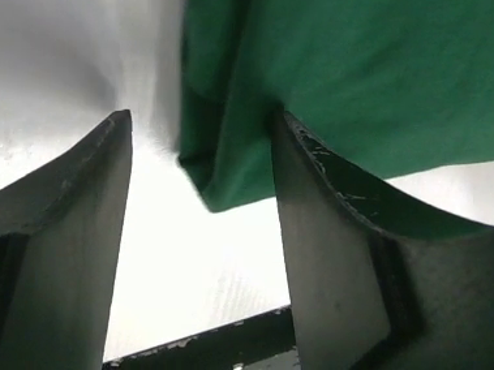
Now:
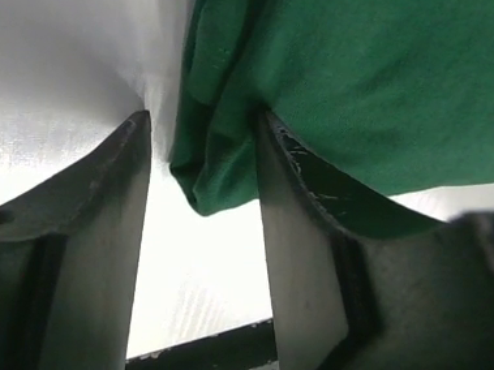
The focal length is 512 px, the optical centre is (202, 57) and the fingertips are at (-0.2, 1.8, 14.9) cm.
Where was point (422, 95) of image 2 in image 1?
[420, 76]
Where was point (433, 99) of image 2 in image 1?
[431, 79]
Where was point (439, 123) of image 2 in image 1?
[439, 102]
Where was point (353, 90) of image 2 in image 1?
[349, 75]
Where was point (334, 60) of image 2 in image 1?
[326, 47]
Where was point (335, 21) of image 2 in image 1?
[323, 9]
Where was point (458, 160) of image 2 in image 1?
[462, 139]
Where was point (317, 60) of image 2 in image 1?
[309, 48]
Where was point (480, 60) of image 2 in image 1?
[474, 38]
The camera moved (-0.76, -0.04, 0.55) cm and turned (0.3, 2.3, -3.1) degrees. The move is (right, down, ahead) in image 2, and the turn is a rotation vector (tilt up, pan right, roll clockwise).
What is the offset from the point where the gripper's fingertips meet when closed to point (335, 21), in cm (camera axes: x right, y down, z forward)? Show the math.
Same point in image 1: (323, 9)
Lens distortion: small
Without the rotation = (323, 9) rotated by (-0.3, -2.3, 3.1) degrees = (304, 18)
Disparity in x = 304 − 335 = -31 px
Pixels from centre = 304 − 202 = 102 px
Depth = (focal length × move right − pixels from centre × move ahead) ÷ disparity = (512 × (-0.76) − 102 × 0.55) ÷ (-31) = (-389.12 − 56.1) ÷ (-31) = -445.22 ÷ (-31) = 14.4 cm
Right of the camera = (x − centre x) × depth ÷ focal length = (335 − 202) × 14.4 ÷ 512 = 3.7 cm
Down from the camera = (y − centre y) × depth ÷ focal length = (21 − 57) × 14.4 ÷ 512 = -1.0 cm
Offset = (right, down, depth) − fingertips = (3.7, -1.0, 14.4) − (-0.2, 1.8, 14.9) = (3.9, -2.8, -0.5) cm
Would closing now pinch that exact spot? no
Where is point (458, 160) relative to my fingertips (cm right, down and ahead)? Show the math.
Same point in image 1: (462, 139)
Lens distortion: small
Without the rotation = (462, 139) rotated by (-0.3, -2.3, 3.1) degrees = (432, 153)
Disparity in x = 432 − 458 = -26 px
Pixels from centre = 432 − 202 = 230 px
Depth = (focal length × move right − pixels from centre × move ahead) ÷ disparity = (512 × (-0.76) − 230 × 0.55) ÷ (-26) = (-389.12 − 126.5) ÷ (-26) = -515.62 ÷ (-26) = 19.8 cm
Right of the camera ≈ 10.0 cm
Down from the camera ≈ 4.1 cm
Offset = (right, down, depth) − fingertips = (10.0, 4.1, 19.8) − (-0.2, 1.8, 14.9) = (10.2, 2.3, 4.9) cm
Would closing now pinch that exact spot? no
